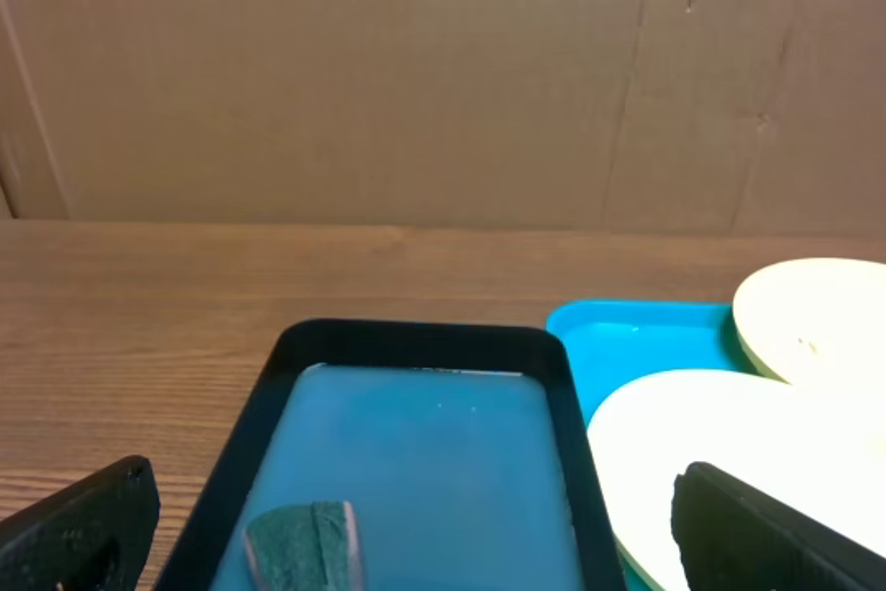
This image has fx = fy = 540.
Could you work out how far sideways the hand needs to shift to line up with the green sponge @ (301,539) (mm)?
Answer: left by 51 millimetres
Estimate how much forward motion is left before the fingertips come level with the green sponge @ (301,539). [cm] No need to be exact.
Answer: about 9 centimetres
